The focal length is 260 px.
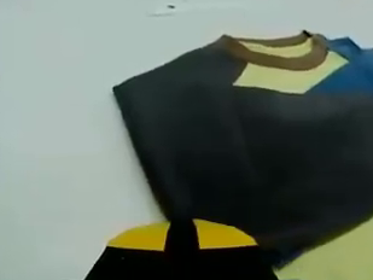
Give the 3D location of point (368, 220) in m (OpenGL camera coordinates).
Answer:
(0.114, -0.054, -0.126)

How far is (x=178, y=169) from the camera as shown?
5.67 inches

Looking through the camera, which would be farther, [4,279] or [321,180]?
[321,180]

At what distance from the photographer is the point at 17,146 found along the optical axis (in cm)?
15.5

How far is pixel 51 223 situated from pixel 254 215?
0.11 meters

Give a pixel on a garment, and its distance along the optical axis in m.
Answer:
[291, 146], 0.154 m

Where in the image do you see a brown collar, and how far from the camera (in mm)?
(274, 50), 240 mm

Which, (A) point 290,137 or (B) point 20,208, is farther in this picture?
(A) point 290,137

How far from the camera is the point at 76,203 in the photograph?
134 millimetres

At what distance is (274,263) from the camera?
0.11 m

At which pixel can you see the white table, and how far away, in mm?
(27, 98), 188 mm

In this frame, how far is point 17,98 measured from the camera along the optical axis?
18.7 cm

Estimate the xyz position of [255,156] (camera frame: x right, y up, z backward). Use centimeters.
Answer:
(4.1, -1.0, -14.8)

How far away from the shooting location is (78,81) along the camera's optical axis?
0.20 meters

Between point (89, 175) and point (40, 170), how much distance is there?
0.04m

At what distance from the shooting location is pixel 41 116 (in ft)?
0.58

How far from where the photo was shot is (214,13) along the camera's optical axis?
30.8 centimetres

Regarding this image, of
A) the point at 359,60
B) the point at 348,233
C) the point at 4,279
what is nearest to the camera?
the point at 4,279

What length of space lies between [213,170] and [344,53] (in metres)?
0.24

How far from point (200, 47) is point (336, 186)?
0.18 m
